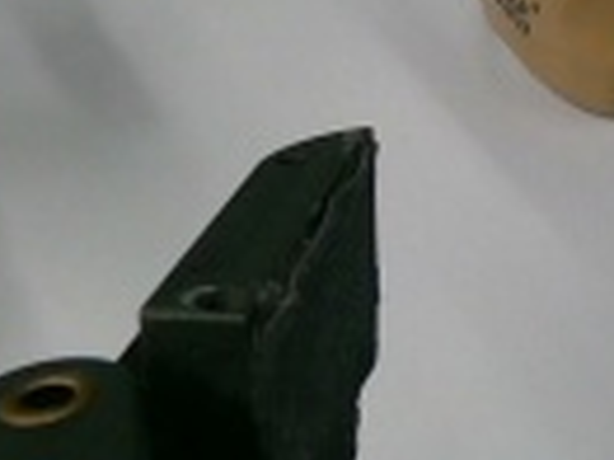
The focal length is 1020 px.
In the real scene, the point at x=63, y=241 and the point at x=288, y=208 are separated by 246 millimeters, point to point.
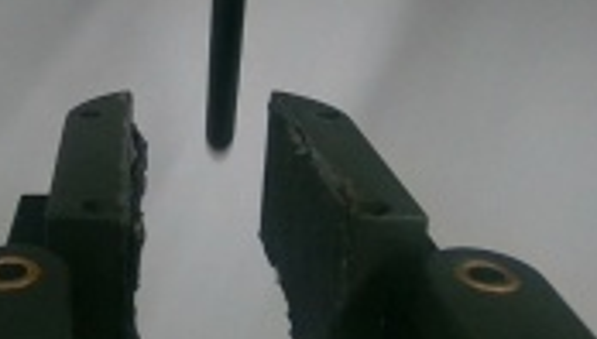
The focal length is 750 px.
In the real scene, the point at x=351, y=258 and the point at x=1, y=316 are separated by 36 millimeters, point to point.
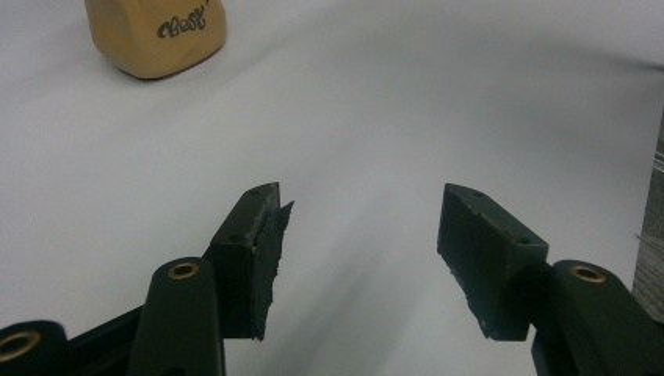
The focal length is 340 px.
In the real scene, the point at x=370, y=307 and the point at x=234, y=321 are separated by 93 millimeters, point to point.
